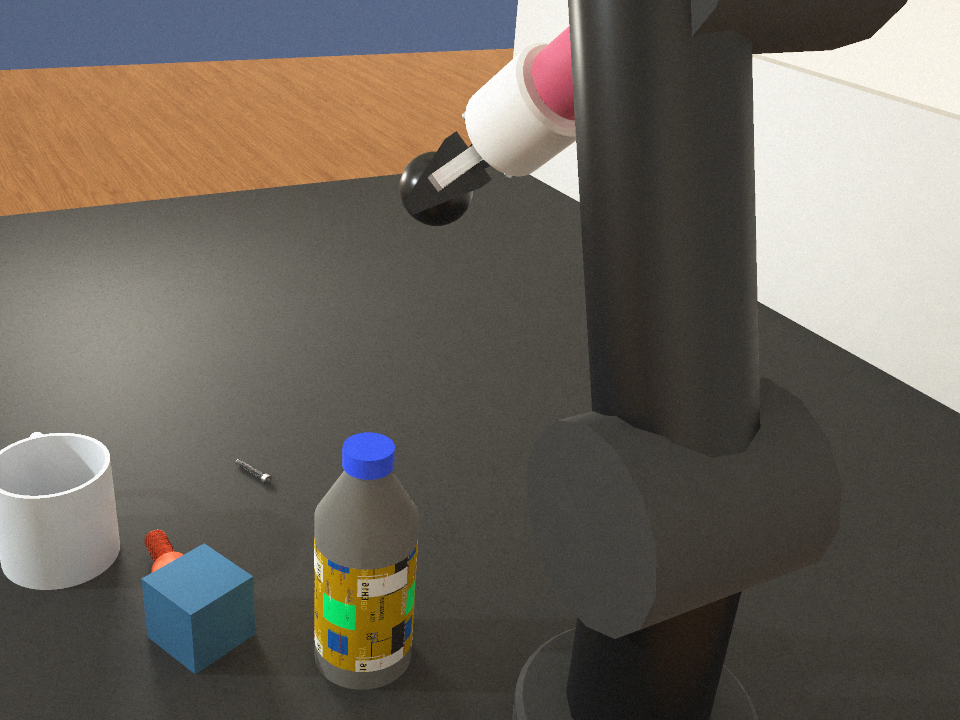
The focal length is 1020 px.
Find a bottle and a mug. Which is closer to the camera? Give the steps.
Bottle: at (365, 569), depth ≈ 59.1 cm
Mug: at (58, 522), depth ≈ 67.1 cm
Compare the depths: 59.1 < 67.1
Closer to the camera: bottle
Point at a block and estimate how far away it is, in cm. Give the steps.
Pixel: (199, 607)
Edges: (150, 638), (248, 573)
Apparent span = √((248 − 150)² + (638 − 573)²) = 118 px
Real span ≈ 7.8 cm
Distance from the camera = focal length × real span / apparent span = 1020 × 7.8 / 118 = 67.4 cm
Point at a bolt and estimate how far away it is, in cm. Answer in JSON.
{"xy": [254, 471], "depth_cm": 82.4}
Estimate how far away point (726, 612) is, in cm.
52.3
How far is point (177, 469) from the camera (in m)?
0.828
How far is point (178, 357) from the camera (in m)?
0.993
